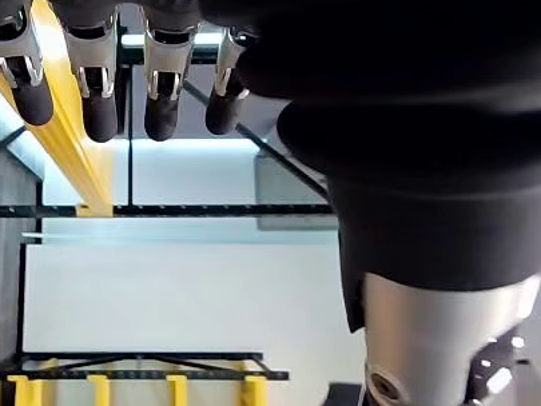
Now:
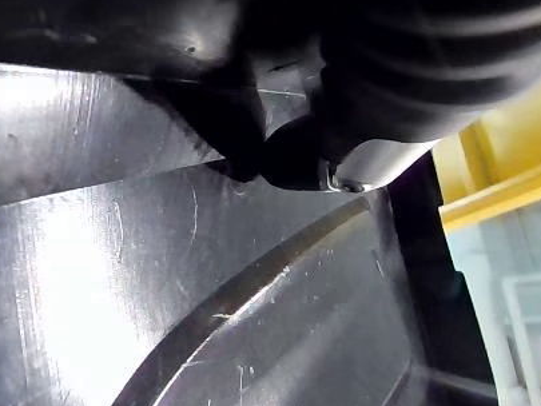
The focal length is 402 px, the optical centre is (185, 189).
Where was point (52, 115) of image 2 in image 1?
out of view
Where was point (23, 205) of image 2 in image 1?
out of view
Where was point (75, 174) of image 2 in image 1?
out of view
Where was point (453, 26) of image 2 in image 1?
moved
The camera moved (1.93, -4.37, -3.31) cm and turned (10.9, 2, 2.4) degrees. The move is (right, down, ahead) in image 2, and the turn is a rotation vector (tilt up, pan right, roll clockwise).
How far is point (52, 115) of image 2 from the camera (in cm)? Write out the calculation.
Match in image 1: out of view, so can't triangulate
Estimated depth ≈ 7.2 cm
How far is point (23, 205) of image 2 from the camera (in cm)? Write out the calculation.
Match in image 1: out of view, so can't triangulate
Estimated depth ≈ 7.3 cm
